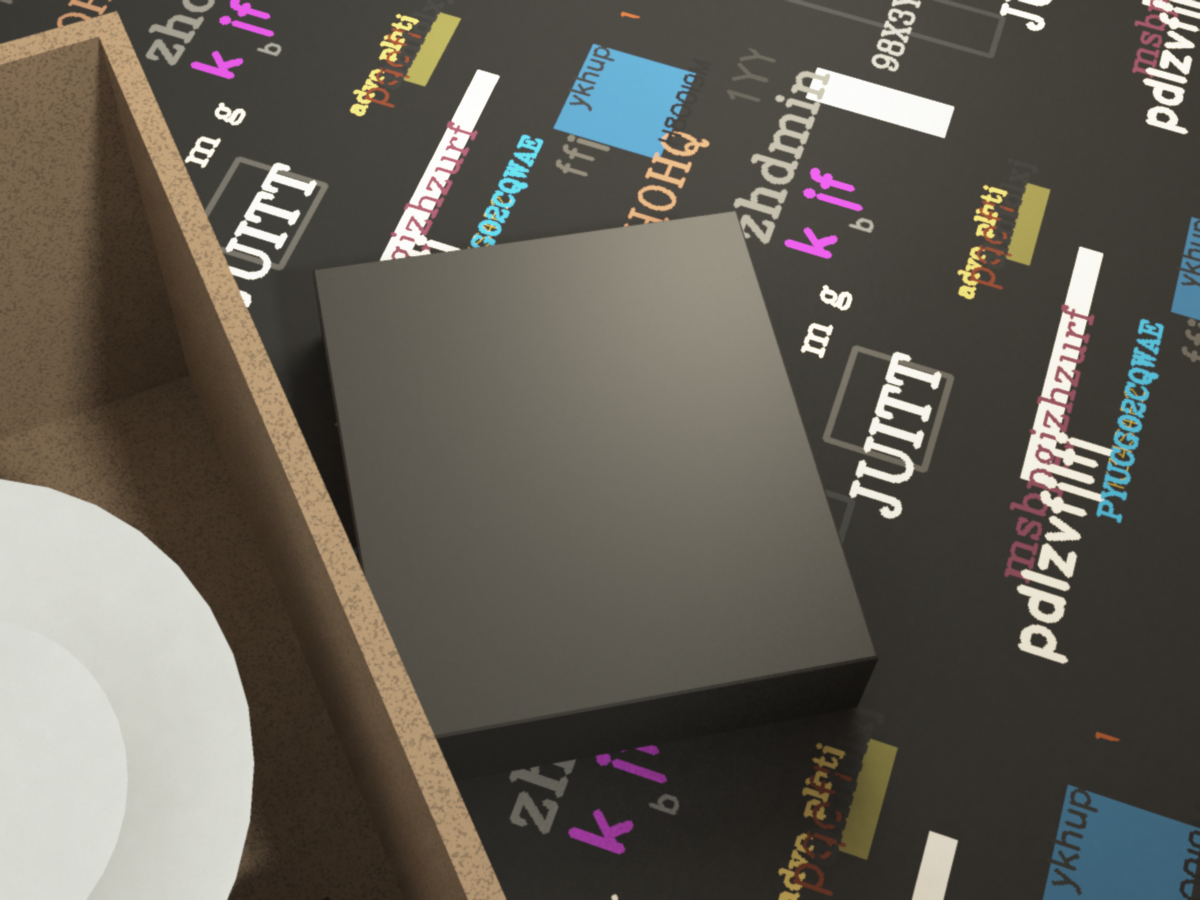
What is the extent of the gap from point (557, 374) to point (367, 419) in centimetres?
6.4

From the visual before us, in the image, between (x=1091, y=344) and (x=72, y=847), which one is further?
(x=1091, y=344)

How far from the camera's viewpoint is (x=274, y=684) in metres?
0.573

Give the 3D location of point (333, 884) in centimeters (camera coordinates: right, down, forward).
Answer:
(-8.0, 13.0, 54.1)

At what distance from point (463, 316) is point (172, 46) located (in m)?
0.200

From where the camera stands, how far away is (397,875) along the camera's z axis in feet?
1.743

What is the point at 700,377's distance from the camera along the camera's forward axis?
0.597 meters

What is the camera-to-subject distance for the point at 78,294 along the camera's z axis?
0.570 meters

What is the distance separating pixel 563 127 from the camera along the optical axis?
0.701m

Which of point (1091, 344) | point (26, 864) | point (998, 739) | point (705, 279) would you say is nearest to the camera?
point (26, 864)

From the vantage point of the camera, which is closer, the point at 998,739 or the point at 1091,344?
the point at 998,739

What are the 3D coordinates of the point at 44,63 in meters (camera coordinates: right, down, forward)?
(-0.150, -0.104, 0.487)

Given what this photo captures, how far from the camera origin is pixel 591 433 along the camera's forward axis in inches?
22.97

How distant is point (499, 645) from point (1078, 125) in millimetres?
335

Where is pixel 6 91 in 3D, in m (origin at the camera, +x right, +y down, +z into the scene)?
(-0.161, -0.097, 0.489)

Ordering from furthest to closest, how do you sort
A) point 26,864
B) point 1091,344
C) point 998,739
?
1. point 1091,344
2. point 998,739
3. point 26,864

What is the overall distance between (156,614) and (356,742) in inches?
2.76

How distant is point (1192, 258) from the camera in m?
0.683

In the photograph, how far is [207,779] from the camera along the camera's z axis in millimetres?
454

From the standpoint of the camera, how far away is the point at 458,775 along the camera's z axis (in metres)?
0.557

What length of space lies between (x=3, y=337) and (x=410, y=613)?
15.8 centimetres
